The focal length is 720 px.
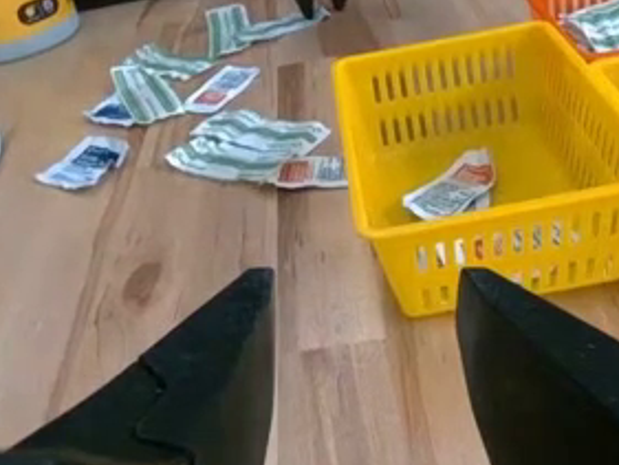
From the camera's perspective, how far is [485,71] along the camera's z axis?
37.1 cm

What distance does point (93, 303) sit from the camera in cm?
33.8

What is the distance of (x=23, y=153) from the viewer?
47.4 cm

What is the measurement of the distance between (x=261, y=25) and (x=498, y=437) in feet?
1.749

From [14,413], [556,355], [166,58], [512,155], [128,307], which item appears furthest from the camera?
[166,58]

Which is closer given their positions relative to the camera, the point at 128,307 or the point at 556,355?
the point at 556,355

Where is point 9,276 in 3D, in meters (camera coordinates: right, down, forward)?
(-0.153, 0.022, 0.368)

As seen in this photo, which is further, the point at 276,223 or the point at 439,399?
the point at 276,223

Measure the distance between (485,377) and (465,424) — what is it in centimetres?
16.7

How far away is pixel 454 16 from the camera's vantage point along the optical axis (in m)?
0.529

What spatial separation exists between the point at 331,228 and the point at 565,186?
11.3 cm

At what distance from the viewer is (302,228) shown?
0.357 m

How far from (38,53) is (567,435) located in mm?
634

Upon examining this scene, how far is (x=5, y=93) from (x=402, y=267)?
419 millimetres

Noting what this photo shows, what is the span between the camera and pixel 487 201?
34.0cm

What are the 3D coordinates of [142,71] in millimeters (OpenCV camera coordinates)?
(-128, -123, 540)

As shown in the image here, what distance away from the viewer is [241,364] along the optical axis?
0.078 meters

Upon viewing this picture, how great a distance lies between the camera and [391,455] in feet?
0.815

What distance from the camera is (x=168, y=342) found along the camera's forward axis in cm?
8.1

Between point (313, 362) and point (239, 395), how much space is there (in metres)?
0.211

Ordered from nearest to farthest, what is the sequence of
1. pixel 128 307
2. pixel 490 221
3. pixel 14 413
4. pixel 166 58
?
pixel 490 221 < pixel 14 413 < pixel 128 307 < pixel 166 58

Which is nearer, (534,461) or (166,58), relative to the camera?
(534,461)

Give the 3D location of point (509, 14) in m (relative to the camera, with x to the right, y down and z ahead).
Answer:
(0.147, -0.160, 0.516)
